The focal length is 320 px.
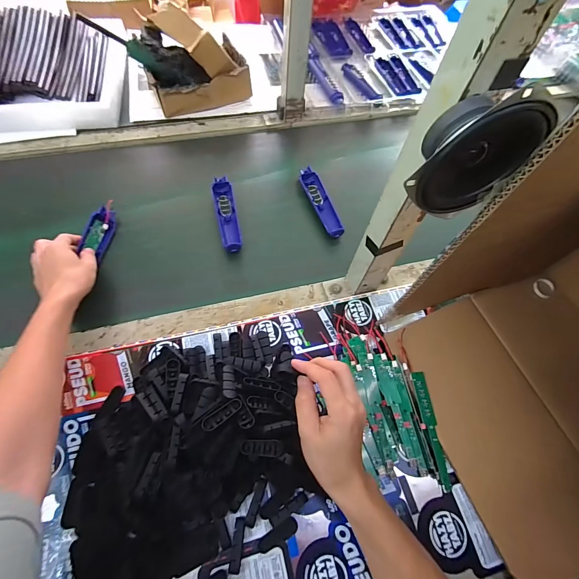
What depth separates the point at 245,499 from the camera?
0.380 m

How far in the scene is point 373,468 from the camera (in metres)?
0.397

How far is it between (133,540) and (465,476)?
0.414 metres

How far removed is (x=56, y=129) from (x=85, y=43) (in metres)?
0.266

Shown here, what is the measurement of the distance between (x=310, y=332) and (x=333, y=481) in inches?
8.07

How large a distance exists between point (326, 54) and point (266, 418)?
0.906m

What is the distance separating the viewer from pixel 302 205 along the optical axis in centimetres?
68.0

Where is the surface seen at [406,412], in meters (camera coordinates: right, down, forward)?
(0.154, 0.161, 0.423)

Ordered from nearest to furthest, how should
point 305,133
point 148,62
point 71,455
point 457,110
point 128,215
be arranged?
point 457,110, point 71,455, point 128,215, point 148,62, point 305,133

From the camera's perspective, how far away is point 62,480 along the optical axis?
37.3 cm

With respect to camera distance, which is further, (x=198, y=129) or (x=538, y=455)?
(x=198, y=129)

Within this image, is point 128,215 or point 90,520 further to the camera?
point 128,215

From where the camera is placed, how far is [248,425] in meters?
0.369

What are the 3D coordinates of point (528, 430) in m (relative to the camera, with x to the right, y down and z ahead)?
(0.326, 0.192, 0.440)

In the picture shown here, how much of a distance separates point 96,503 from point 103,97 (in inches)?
27.83

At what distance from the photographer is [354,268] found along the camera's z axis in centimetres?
50.5

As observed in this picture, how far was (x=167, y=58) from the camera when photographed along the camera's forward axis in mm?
650

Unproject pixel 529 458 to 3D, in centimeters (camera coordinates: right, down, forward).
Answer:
(31.5, 22.2, 42.4)

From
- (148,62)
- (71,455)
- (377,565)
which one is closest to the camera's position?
(377,565)

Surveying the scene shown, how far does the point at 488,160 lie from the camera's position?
255 millimetres

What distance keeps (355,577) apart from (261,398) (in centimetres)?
21.3

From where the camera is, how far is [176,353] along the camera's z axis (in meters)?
0.429

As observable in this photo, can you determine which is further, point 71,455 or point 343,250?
point 343,250
